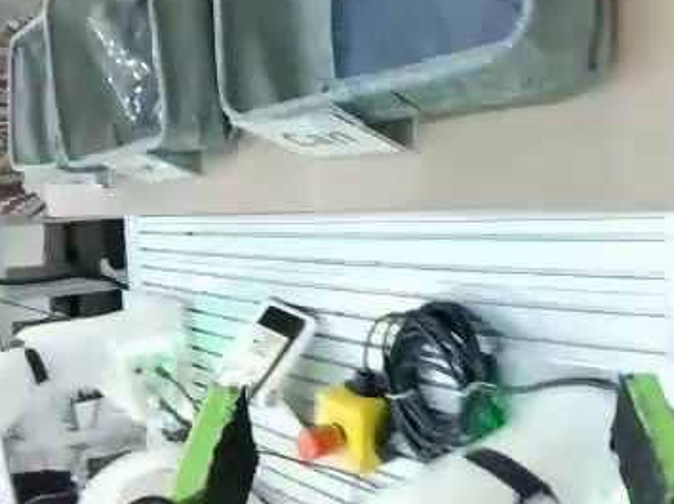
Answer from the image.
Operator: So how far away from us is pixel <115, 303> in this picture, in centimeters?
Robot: 266.3 centimetres
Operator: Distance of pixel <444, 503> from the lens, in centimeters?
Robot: 38.1 centimetres
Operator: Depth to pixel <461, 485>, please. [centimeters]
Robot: 39.9 centimetres
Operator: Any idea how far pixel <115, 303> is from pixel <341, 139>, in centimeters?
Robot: 235.8 centimetres
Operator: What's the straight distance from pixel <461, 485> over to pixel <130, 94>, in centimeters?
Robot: 63.9 centimetres
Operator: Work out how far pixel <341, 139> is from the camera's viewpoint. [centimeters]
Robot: 50.1 centimetres
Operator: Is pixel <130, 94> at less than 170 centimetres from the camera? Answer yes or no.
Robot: yes
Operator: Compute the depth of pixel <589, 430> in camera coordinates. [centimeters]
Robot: 46.9 centimetres
